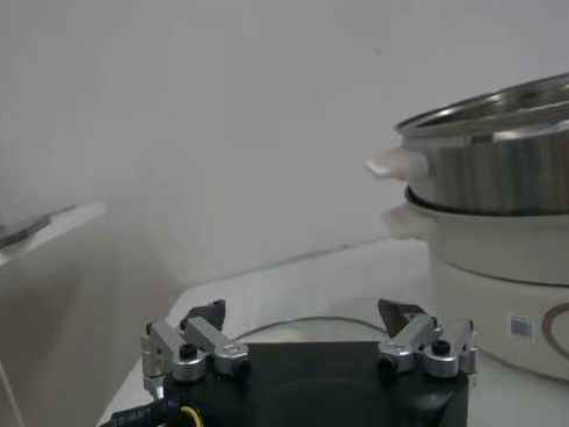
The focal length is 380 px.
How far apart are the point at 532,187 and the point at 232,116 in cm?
50.7

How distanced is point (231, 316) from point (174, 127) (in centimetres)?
34.2

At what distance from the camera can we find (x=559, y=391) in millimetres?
295

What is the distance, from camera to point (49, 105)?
66.9 cm

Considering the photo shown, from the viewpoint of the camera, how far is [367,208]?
0.70 meters

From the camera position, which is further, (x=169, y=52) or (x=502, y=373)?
(x=169, y=52)

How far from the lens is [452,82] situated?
2.114 ft

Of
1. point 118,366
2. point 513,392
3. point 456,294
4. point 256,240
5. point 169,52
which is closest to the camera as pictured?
point 513,392

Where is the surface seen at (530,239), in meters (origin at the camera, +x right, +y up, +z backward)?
(0.177, -0.019, -0.272)

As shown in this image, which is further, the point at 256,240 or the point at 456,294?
the point at 256,240

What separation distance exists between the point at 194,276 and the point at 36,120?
1.312 ft

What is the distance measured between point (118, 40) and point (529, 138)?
2.092 feet

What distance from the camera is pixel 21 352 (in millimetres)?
786

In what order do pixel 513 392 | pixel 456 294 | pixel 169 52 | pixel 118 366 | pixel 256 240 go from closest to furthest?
pixel 513 392 → pixel 456 294 → pixel 169 52 → pixel 256 240 → pixel 118 366

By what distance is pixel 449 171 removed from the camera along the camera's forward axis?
31.0cm

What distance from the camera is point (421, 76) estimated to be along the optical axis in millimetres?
643

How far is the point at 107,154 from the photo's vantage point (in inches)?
27.03

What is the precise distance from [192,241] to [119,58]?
0.34 metres

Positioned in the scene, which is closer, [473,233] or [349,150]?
[473,233]

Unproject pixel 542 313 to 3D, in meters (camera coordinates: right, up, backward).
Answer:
(0.195, -0.076, -0.285)

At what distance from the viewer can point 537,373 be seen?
316 millimetres

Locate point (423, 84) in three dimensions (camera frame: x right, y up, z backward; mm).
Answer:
(236, 219, -646)

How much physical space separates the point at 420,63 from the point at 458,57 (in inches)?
2.49
